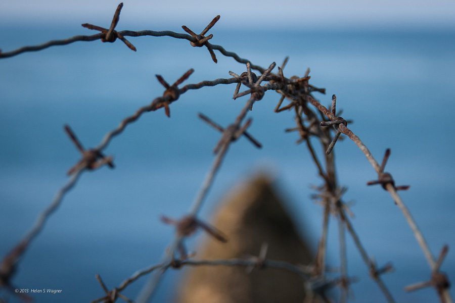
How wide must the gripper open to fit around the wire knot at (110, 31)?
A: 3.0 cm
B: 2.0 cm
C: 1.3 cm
A
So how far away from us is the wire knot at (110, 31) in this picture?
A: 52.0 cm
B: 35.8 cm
B
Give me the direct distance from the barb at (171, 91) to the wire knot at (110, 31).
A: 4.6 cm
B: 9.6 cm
A
